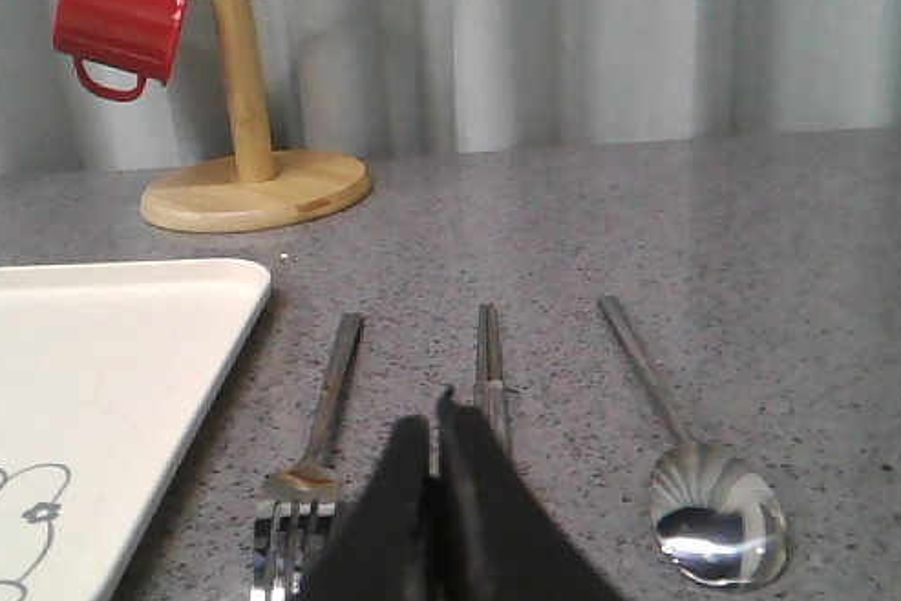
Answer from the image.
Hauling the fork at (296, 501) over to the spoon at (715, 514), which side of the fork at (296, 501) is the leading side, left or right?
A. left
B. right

B

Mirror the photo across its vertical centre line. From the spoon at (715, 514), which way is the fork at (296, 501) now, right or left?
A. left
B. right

B

